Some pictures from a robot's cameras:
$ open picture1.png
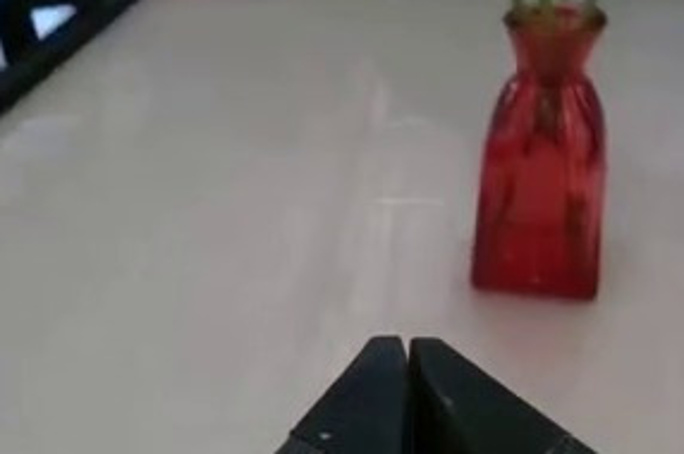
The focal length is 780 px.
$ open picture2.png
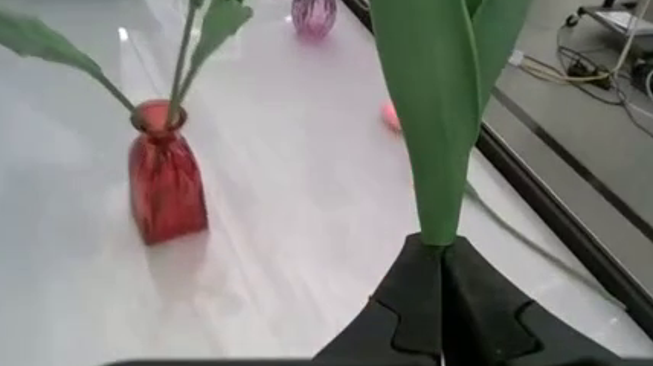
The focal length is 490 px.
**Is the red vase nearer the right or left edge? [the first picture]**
Right.

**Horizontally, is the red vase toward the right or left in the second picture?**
Left.

